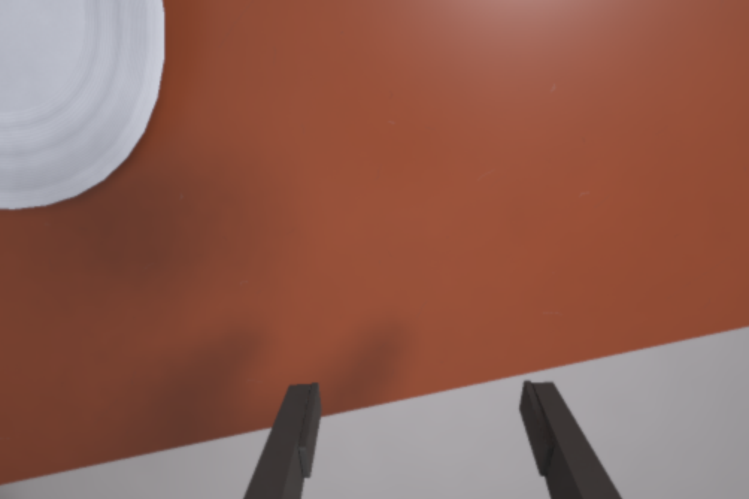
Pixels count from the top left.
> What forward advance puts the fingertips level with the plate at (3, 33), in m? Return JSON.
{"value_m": 0.13}
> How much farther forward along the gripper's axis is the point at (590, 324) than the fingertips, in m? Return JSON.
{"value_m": 0.13}
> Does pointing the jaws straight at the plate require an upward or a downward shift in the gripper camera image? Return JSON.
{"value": "up"}
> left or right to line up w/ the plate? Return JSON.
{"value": "left"}
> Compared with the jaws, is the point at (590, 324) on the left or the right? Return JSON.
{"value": "right"}
